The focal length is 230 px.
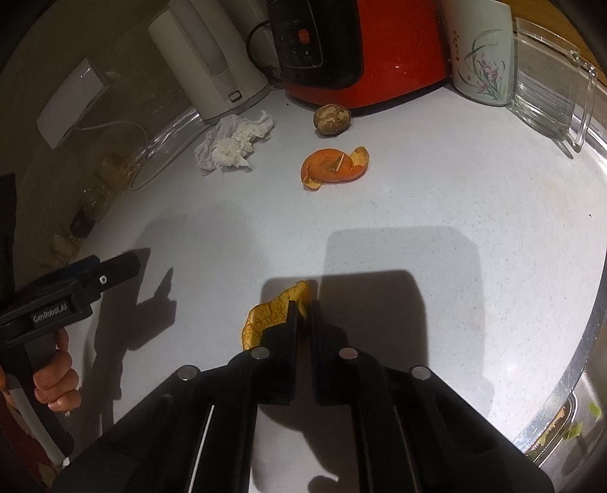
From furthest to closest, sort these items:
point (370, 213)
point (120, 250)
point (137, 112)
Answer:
point (137, 112), point (120, 250), point (370, 213)

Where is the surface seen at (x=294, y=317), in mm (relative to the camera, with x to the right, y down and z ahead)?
(-4, 32, 106)

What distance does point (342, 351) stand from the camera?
80 millimetres

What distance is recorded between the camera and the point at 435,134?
170mm

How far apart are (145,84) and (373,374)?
61.7 cm

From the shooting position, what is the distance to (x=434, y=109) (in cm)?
18.8

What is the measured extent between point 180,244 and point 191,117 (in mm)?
413

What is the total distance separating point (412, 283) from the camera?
11.9cm

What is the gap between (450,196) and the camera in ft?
0.446

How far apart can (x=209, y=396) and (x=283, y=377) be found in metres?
0.027

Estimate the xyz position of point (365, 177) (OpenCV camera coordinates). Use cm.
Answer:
(4.8, -5.6, 17.0)

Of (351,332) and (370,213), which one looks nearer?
(351,332)

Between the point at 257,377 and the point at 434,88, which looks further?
the point at 434,88

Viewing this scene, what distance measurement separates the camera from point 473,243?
11.5 cm

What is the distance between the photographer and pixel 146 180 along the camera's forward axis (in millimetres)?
354

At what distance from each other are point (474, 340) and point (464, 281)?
0.034 meters

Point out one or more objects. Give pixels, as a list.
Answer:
- flowered mug [482,53]
- clear glass jug [546,76]

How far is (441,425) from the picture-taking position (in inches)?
1.67
